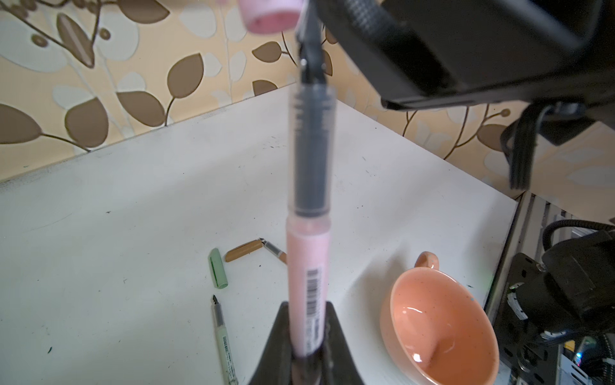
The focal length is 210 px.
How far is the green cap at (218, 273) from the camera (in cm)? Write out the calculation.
Actual size ≈ 5.9 cm
Edges: (212, 250), (222, 288)
Size in pixels = √((222 - 212)² + (288 - 250)²) = 39 px
Depth = focal length × actual size / size in pixels = 210 × 5.9 / 39 = 31.8 cm
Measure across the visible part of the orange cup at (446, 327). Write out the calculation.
Actual size ≈ 11.9 cm
Edges: (401, 370), (475, 300)
Size in pixels = √((475 - 401)² + (370 - 300)²) = 102 px
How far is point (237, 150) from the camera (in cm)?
50.1
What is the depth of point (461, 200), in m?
0.47
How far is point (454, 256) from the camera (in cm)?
38.1
